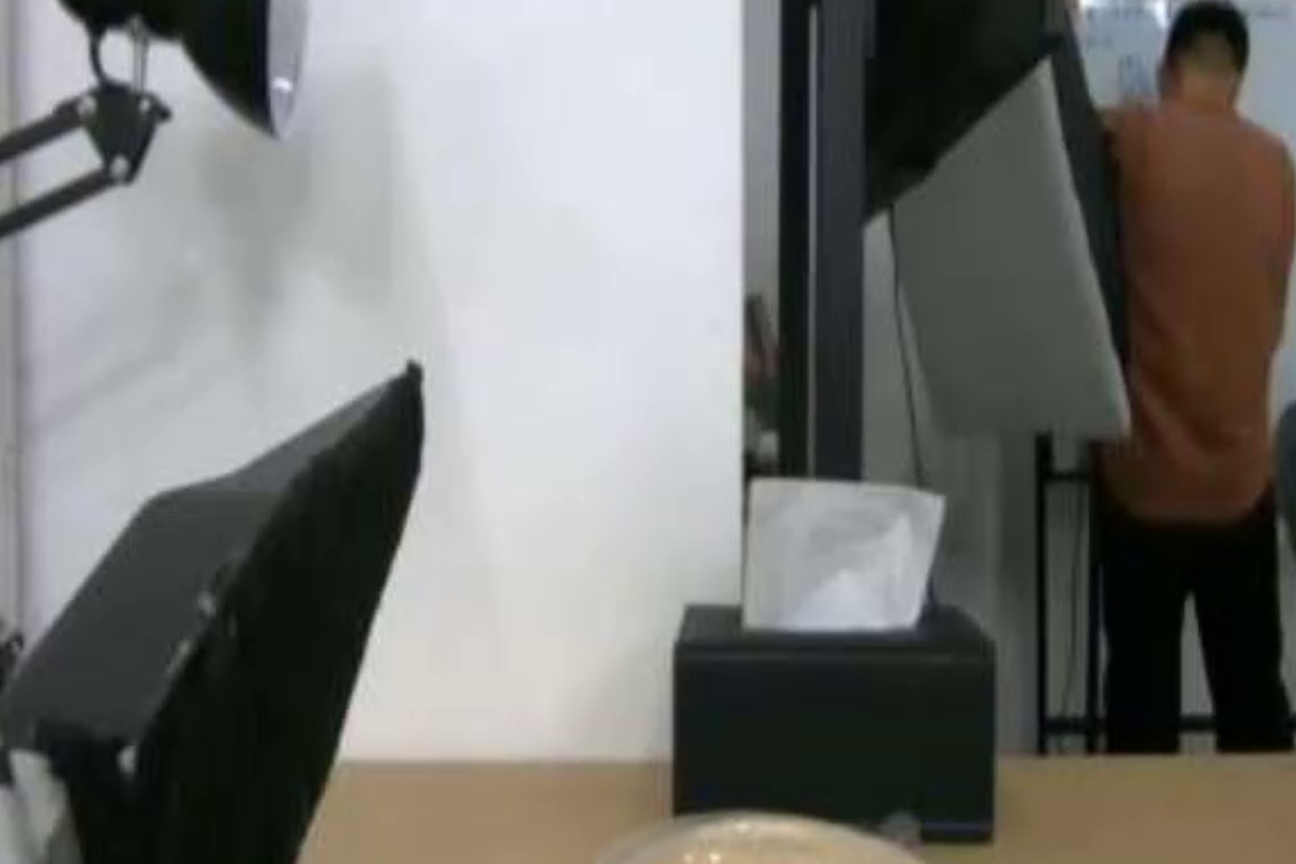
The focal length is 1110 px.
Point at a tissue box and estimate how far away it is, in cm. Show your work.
Position in the image: (849, 728)
Opposite edges: (674, 723), (994, 723)
Size in pixels = 994 - 674 = 320 px
Actual size: about 19.7 cm
Distance = focal length * actual size / size in pixels = 1110 * 19.7 / 320 = 68.3 cm
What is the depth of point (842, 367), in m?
0.981
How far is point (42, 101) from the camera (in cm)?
81.6
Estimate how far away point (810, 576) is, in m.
0.729
